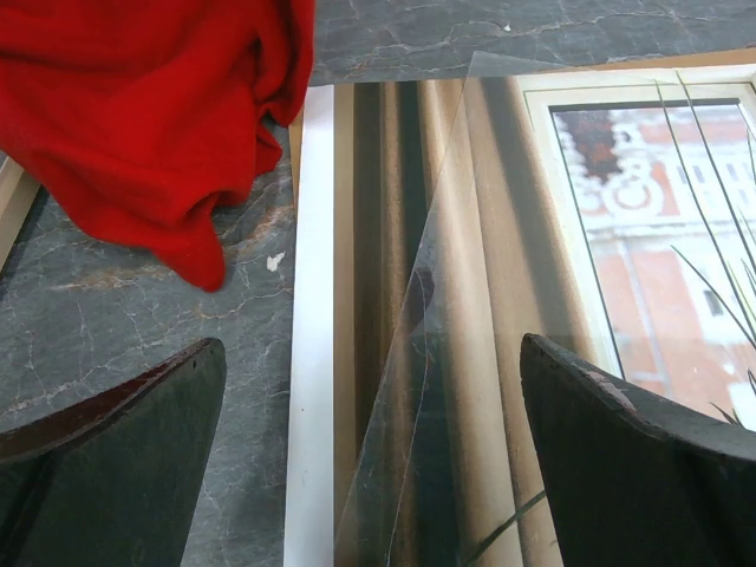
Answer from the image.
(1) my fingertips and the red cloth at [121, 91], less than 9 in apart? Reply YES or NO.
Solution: YES
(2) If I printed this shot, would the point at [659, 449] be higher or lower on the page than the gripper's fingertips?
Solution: lower
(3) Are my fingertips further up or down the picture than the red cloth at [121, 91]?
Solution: down
